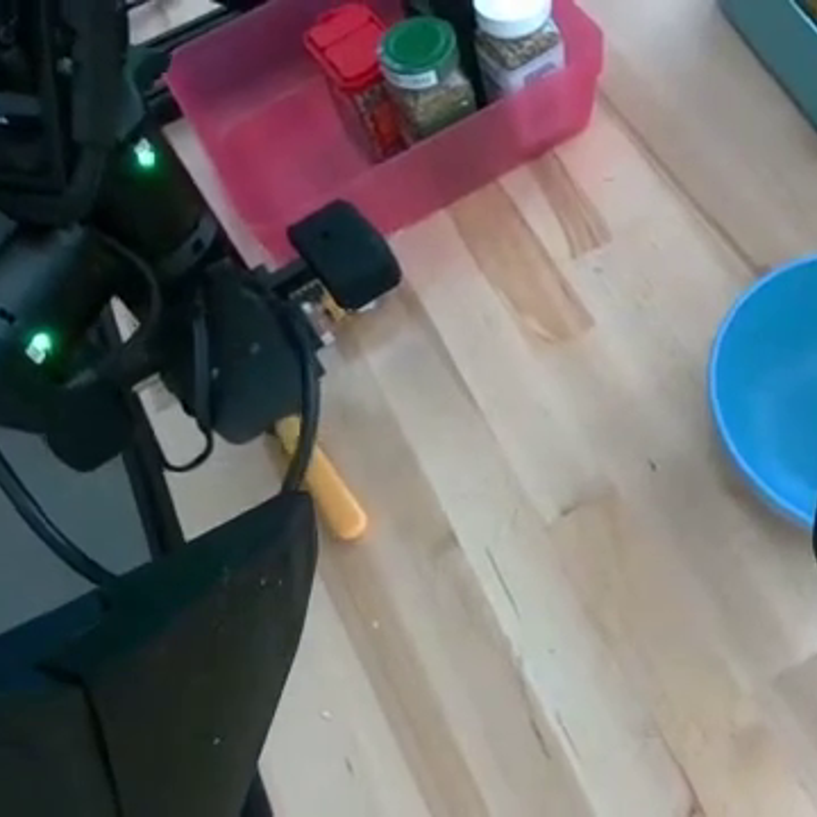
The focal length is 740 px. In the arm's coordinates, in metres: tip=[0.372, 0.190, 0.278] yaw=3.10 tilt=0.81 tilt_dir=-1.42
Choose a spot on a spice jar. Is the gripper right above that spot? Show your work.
Spice jar: pixel (430, 82)
Where the gripper would land: (647, 679)
Offset right in the image ≈ -0.096 m
Offset up in the image ≈ 0.308 m
Image right, in the arm's axes = (cos(yaw), sin(yaw)) = (cos(3.10), sin(3.10)) = (-0.999, 0.042)
Image up, in the arm's axes = (-sin(yaw), cos(yaw)) = (-0.042, -0.999)
Move = offset right × image right + offset up × image up = -0.096 × (-0.999, 0.042) + 0.308 × (-0.042, -0.999) = (0.083, -0.312) m
New position = tip + move = (0.372, 0.190) + (0.083, -0.312) = (0.455, -0.122) m
Length of the move = √(0.083² + (-0.312)²) = 0.323 m
Lined up (within 0.02 m)? 0.323 ≥ 0.02, so no
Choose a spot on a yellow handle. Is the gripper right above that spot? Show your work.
Yellow handle: pixel (339, 507)
Where the gripper would land: (647, 679)
Offset right in the image ≈ -0.164 m
Offset up in the image ≈ 0.091 m
Image right, in the arm's axes = (cos(yaw), sin(yaw)) = (cos(3.10), sin(3.10)) = (-0.999, 0.042)
Image up, in the arm's axes = (-sin(yaw), cos(yaw)) = (-0.042, -0.999)
Move = offset right × image right + offset up × image up = -0.164 × (-0.999, 0.042) + 0.091 × (-0.042, -0.999) = (0.160, -0.098) m
New position = tip + move = (0.372, 0.190) + (0.160, -0.098) = (0.532, 0.092) m
Length of the move = √(0.160² + (-0.098)²) = 0.188 m
Lined up (within 0.02 m)? 0.188 ≥ 0.02, so no
